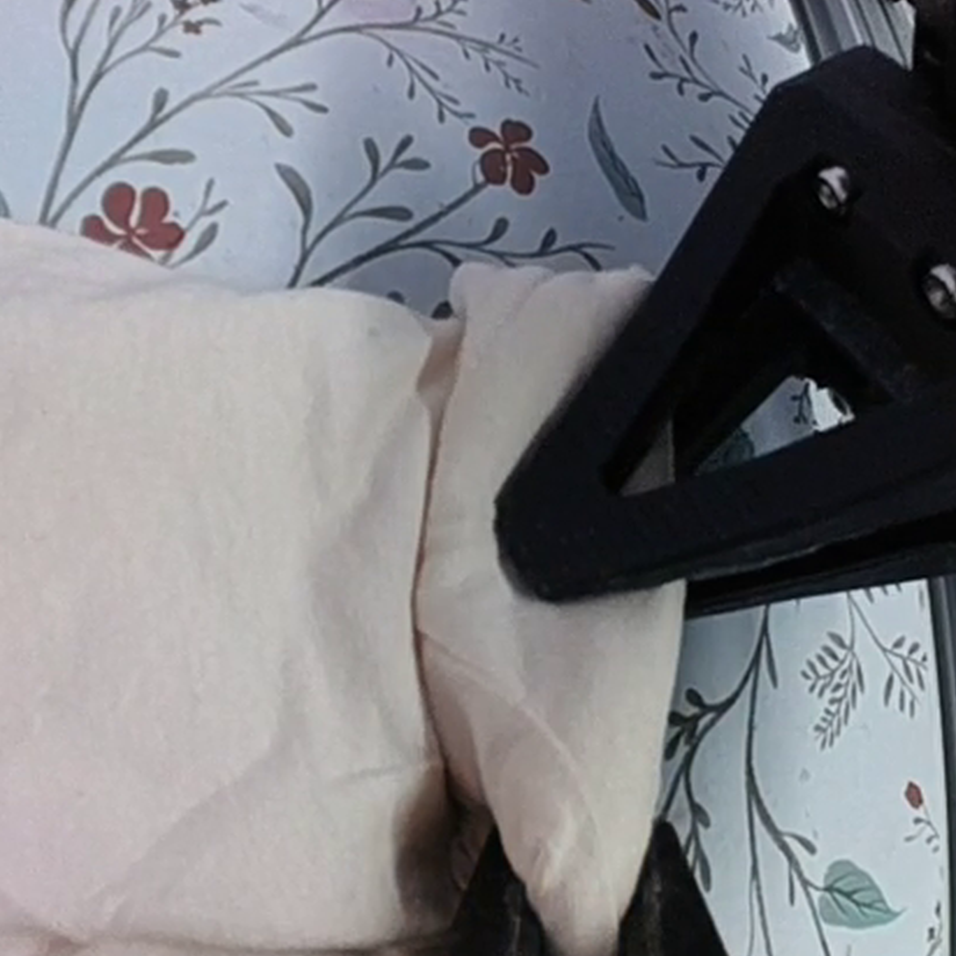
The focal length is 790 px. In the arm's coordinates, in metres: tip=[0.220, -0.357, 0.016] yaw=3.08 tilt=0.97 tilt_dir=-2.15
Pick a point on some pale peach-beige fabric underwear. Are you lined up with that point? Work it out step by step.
Pale peach-beige fabric underwear: pixel (124, 606)
Spot straight below the gripper: (516, 840)
Offset right in the image ≈ -0.059 m
Offset up in the image ≈ 0.026 m
Image right, in the arm's axes = (cos(yaw), sin(yaw)) = (cos(3.08), sin(3.08)) = (-0.998, 0.062)
Image up, in the arm's axes = (-sin(yaw), cos(yaw)) = (-0.062, -0.998)
Move = offset right × image right + offset up × image up = -0.059 × (-0.998, 0.062) + 0.026 × (-0.062, -0.998) = (0.057, -0.030) m
Target = tip + move = (0.220, -0.357) + (0.057, -0.030) = (0.277, -0.387) m
Distance to move = √(0.057² + (-0.030)²) = 0.064 m
Lined up (within 0.02 m)? 0.064 ≥ 0.02, so no
